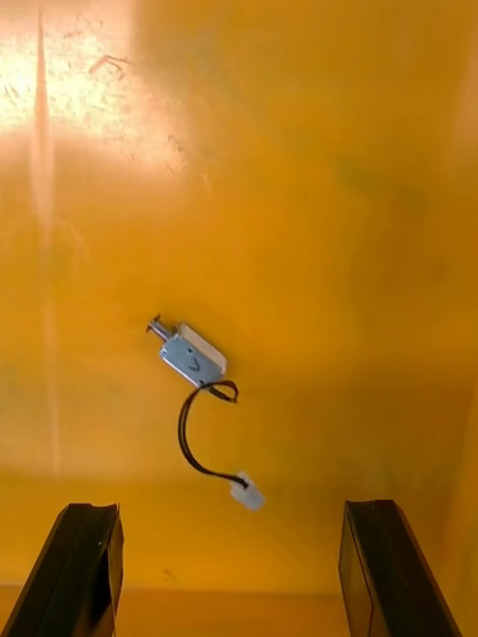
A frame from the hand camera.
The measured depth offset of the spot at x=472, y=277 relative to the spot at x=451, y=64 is 22mm.
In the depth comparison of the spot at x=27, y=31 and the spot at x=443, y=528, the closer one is the spot at x=27, y=31.
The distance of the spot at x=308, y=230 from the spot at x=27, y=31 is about 103mm.
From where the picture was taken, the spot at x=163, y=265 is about 164mm away.
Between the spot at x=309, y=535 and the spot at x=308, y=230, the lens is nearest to the spot at x=308, y=230.
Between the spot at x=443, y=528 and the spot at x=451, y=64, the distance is 169mm.
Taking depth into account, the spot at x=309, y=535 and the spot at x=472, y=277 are 116mm apart.
